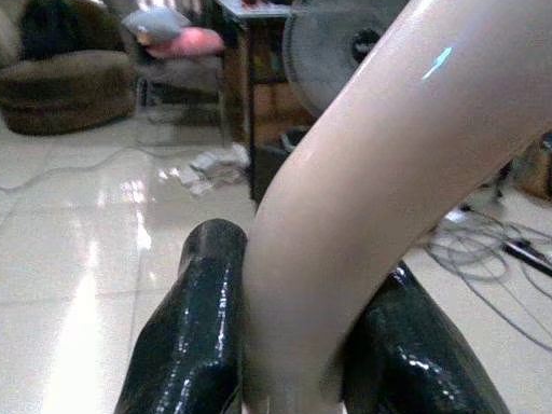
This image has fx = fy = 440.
Q1. For pixel 542,253 and pixel 297,181, how much farther from the camera is the first?
a. 0.60 m
b. 0.85 m
c. 1.21 m
d. 1.72 m
A1. c

Q2. Along the viewing direction, how far away is pixel 362,256?
a. 0.06 m
b. 0.04 m
c. 0.02 m
A2. a

Q3. Not the pixel distance, the real one: how far is pixel 500,316 from pixel 347,285?
a. 1.18 m
b. 2.33 m
c. 0.60 m
A3. a

